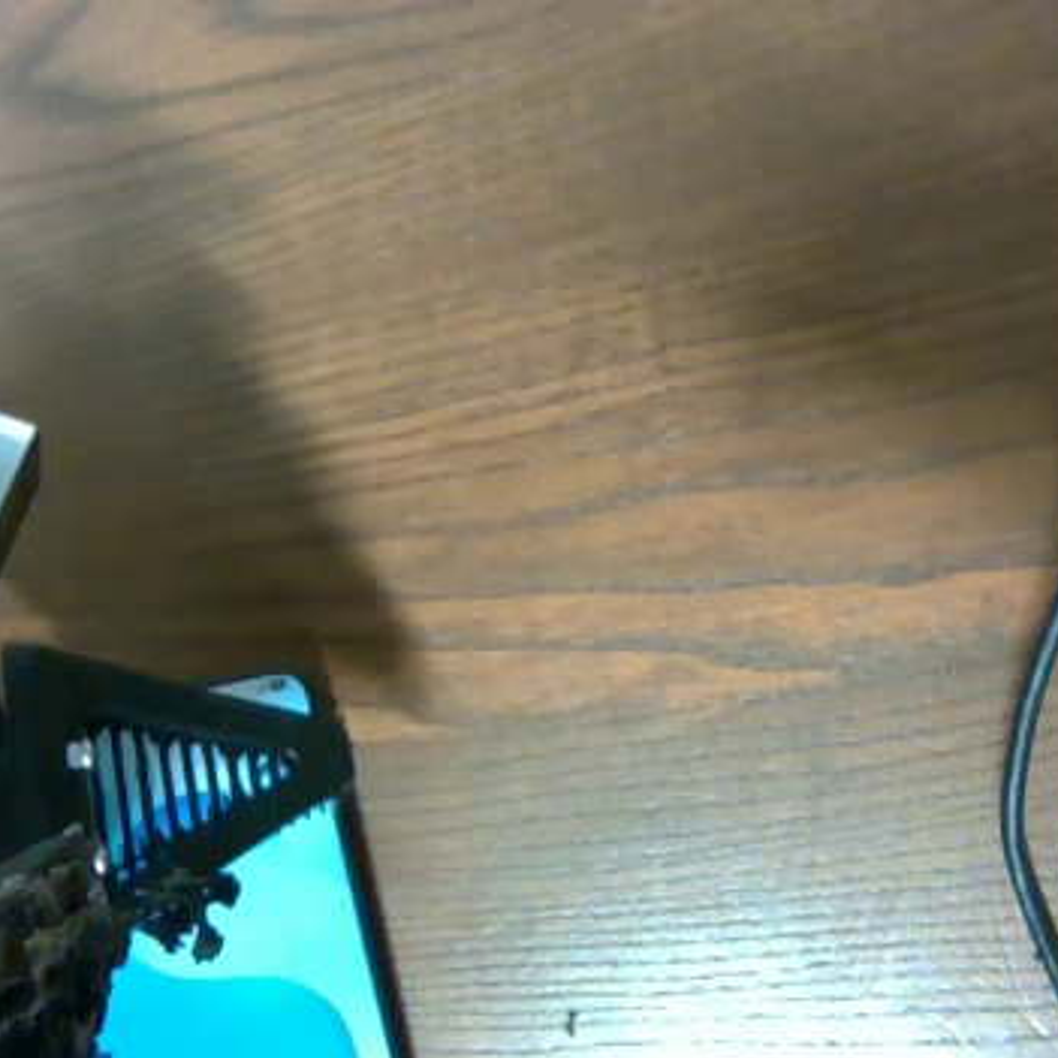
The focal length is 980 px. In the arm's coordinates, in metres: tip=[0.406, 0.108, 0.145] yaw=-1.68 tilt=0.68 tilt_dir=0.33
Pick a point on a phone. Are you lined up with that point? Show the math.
Phone: pixel (278, 1014)
Spot straight below the gripper: (768, 788)
Error right in the picture ~ -0.132 m
Error up in the picture ~ -0.064 m
Picture right, in the arm's axes = (cos(yaw), sin(yaw)) = (cos(-1.68), sin(-1.68)) = (-0.109, -0.994)
Picture up, in the arm's axes = (-sin(yaw), cos(yaw)) = (0.994, -0.109)
Move = error right * picture right + error up * picture up = -0.132 * (-0.109, -0.994) + (-0.064) * (0.994, -0.109) = (-0.049, 0.138) m
Goal = tip + move = (0.406, 0.108) + (-0.049, 0.138) = (0.357, 0.246) m
Distance to move = sqrt((-0.049)**2 + 0.138**2) = 0.146 m
Lined up (within 0.02 m)? 0.146 >= 0.02, so no
